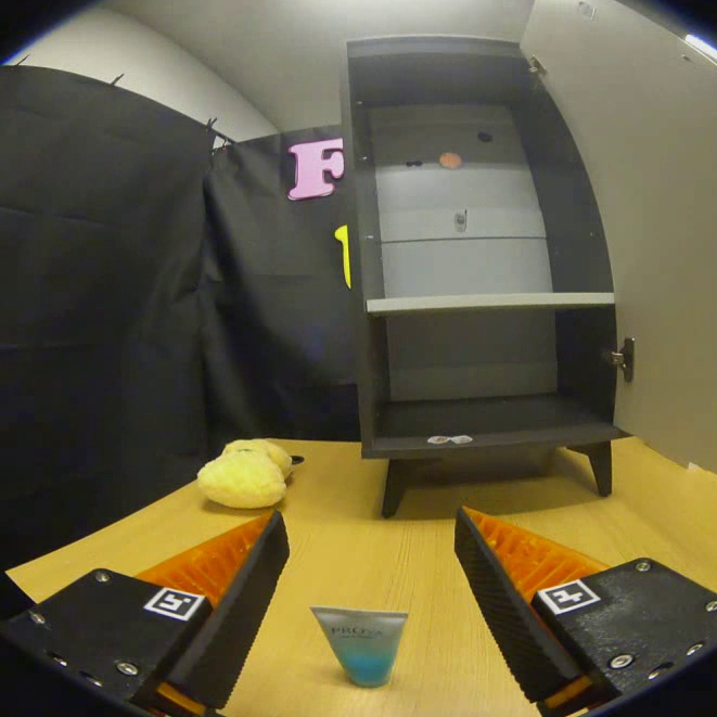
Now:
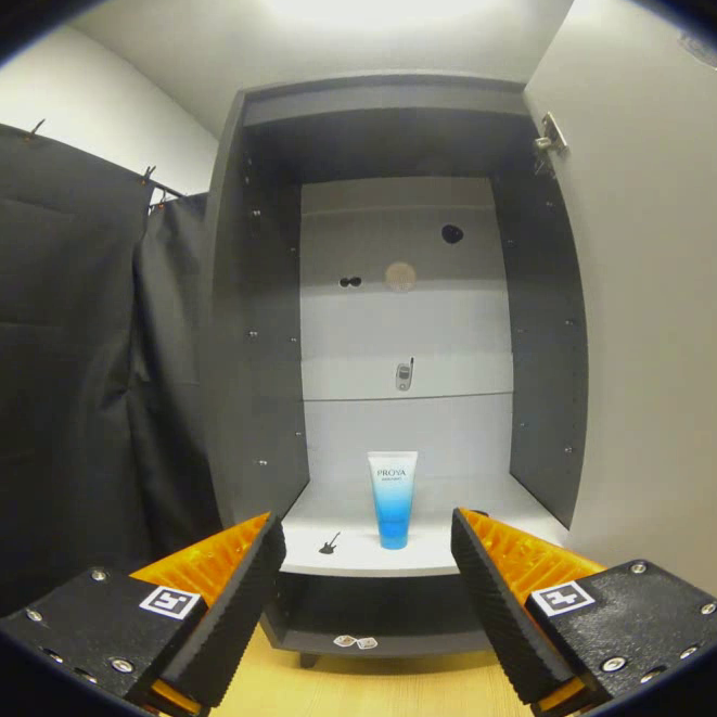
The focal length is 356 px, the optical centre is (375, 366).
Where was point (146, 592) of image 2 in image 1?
on the gripper
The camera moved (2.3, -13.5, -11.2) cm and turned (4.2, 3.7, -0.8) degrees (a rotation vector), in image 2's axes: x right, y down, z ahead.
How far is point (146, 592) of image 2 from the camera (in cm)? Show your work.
In image 1: it moves with the camera, so can't triangulate
Depth by eye ≈ 6.1 cm
